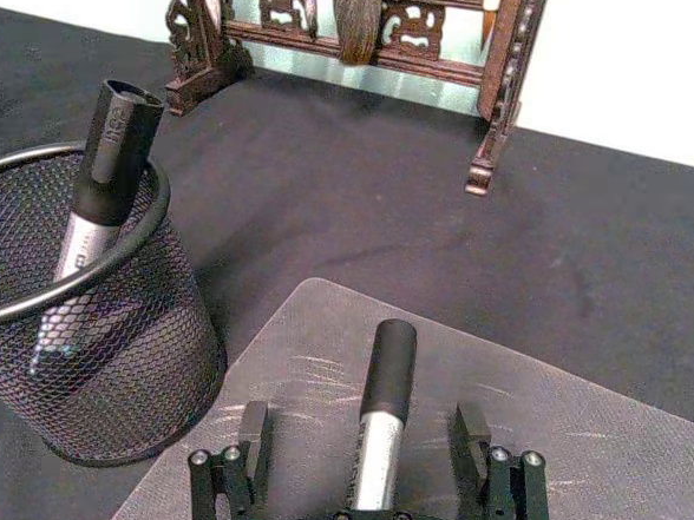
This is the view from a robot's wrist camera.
[request] From where this photo was taken, how far away is the spot at 338,363 in cm? A rough figure will do.
[reply] 22
[request] whats closer to the camera the spot at 335,135 or the pen holder at 96,374
[reply] pen holder at 96,374
[request] Estimate the camera's range to the grey mat at 578,440. Give it in cm. A rough figure will do.
[reply] 19
